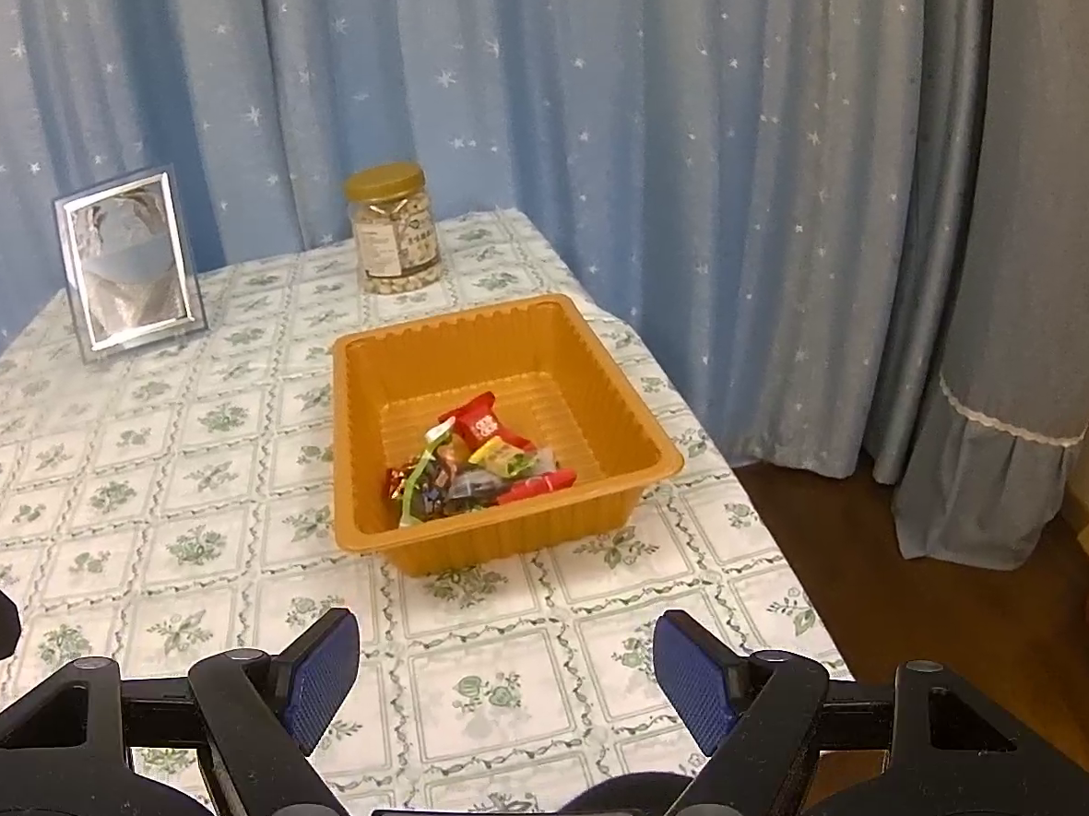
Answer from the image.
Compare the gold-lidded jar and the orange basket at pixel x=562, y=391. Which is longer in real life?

orange basket

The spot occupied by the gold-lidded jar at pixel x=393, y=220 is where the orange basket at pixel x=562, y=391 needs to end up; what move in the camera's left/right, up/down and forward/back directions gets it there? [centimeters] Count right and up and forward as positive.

-17.9, 21.5, 15.6

